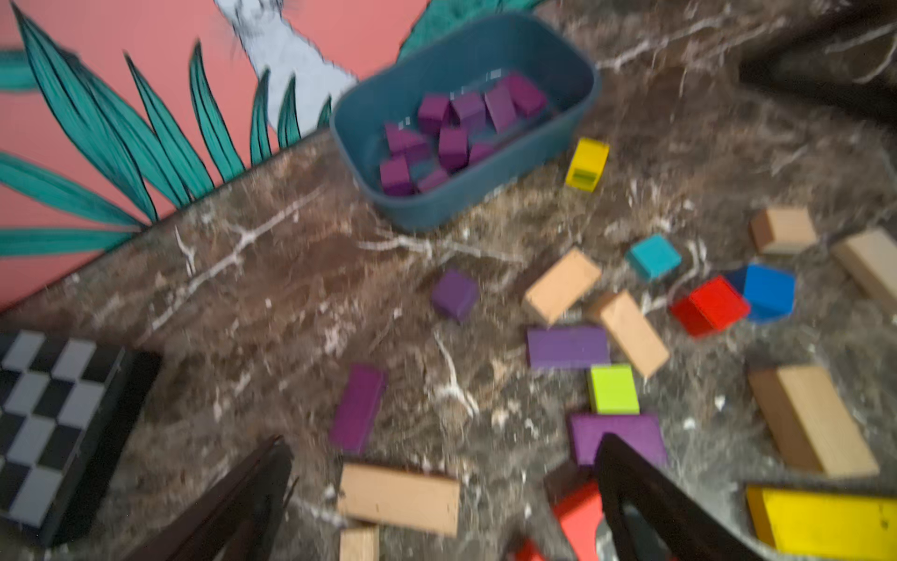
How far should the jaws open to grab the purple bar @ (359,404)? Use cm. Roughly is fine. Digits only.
3
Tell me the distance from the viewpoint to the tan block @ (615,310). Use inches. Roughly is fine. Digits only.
10
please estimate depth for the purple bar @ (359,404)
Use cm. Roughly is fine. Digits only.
25
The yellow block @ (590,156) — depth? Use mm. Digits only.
298
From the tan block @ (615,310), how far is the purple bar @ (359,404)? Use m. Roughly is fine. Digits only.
0.21
